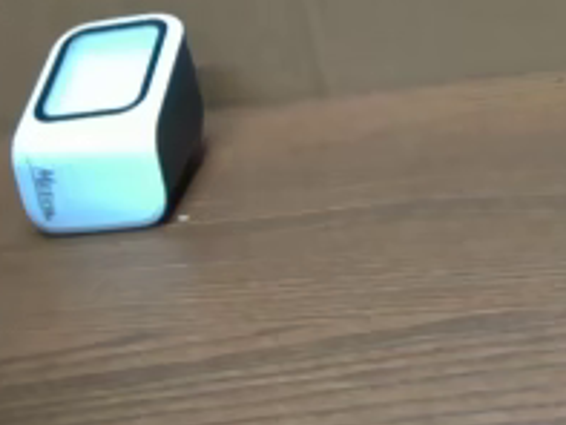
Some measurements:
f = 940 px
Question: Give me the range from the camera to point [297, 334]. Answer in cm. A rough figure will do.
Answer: 43

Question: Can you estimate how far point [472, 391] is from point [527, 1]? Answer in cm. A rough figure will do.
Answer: 31

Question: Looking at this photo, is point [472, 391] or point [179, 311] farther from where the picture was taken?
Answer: point [179, 311]

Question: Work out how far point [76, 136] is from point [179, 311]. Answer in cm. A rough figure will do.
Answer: 13

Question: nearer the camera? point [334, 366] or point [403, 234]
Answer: point [334, 366]

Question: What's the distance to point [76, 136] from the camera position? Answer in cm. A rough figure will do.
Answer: 53

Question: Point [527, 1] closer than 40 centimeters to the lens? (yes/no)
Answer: No.

